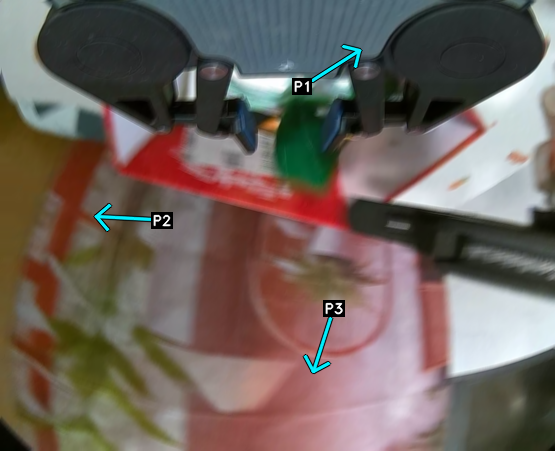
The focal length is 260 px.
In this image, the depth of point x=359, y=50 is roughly 0.05 m.
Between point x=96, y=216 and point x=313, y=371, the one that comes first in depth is point x=96, y=216.
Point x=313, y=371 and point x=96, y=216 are 0.58 m apart.
